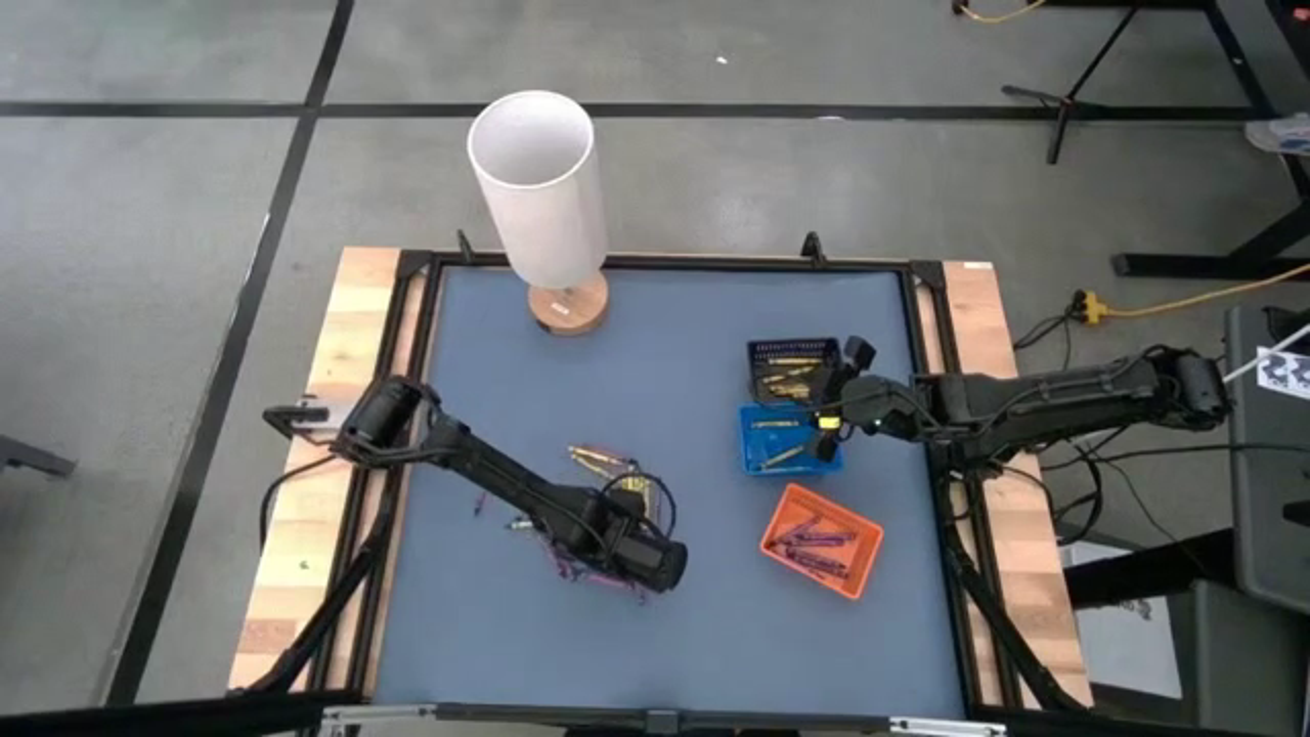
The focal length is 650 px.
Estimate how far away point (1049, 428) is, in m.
0.846
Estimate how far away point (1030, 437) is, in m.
0.862
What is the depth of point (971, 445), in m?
0.910
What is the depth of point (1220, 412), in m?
0.729
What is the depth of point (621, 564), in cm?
78.4
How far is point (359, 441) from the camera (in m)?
0.685
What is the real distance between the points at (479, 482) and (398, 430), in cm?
10.5
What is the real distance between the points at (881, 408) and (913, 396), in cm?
5.9
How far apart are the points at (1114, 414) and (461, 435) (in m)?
0.767
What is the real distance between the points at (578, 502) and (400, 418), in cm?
21.6
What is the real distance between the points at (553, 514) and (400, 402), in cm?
20.7
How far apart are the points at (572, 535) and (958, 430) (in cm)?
47.2
